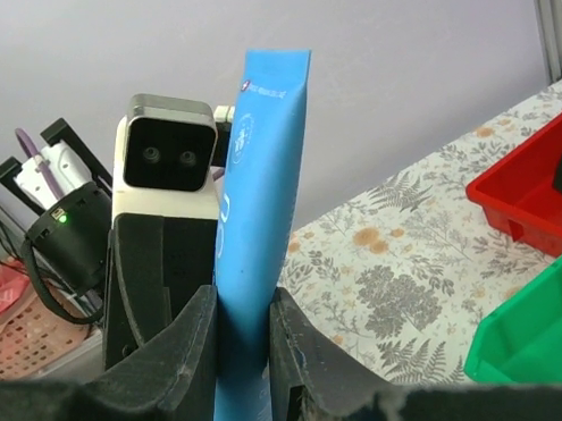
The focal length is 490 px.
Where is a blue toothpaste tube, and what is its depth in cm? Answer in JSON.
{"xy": [265, 153], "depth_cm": 11.4}
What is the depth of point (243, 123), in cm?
11.7
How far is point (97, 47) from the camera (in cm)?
75.8
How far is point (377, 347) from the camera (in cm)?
66.2
